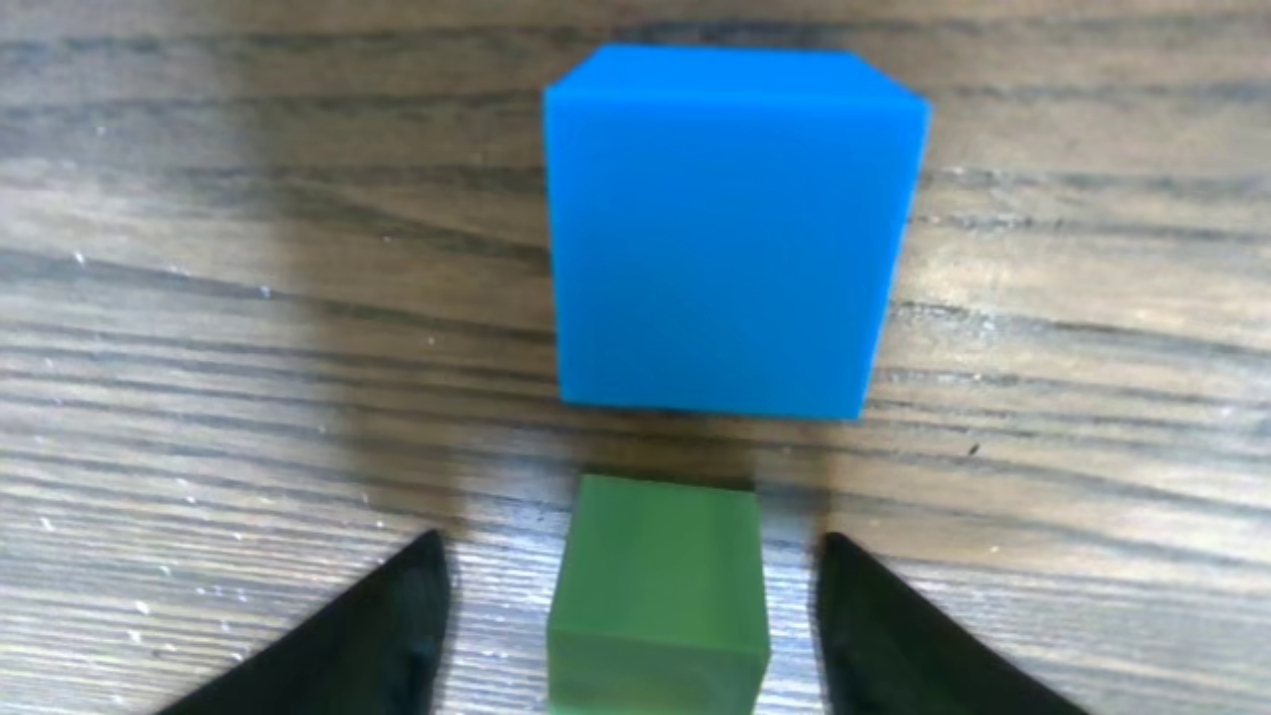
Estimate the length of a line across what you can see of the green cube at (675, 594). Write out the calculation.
True size ~ 2.6 cm
Opposite edges: (555, 594), (765, 594)
Size in pixels = 765 - 555 = 210 px
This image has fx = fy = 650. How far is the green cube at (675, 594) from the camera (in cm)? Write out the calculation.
Distance from the camera = focal length * true size / size in pixels = 650 * 2.6 / 210 = 8.0 cm
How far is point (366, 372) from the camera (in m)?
0.091
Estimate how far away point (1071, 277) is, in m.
0.075
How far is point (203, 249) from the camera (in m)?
0.083
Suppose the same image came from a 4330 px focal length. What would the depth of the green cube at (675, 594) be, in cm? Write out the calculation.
Distance from the camera = focal length * true size / size in pixels = 4330 * 2.6 / 210 = 53.6 cm
